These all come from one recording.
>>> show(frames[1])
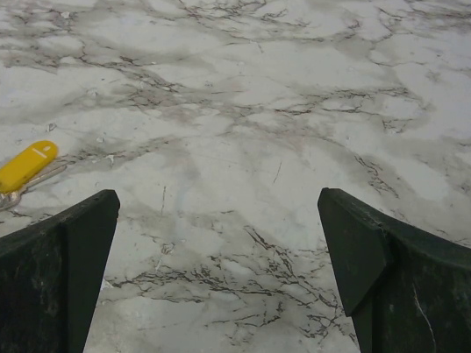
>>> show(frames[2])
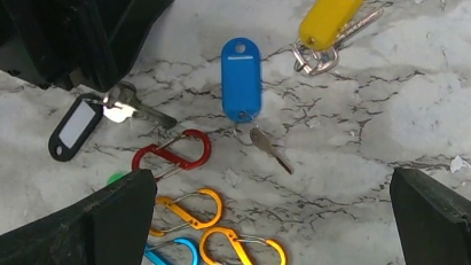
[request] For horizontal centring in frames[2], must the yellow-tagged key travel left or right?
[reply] left
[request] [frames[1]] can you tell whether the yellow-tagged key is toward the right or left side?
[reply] left
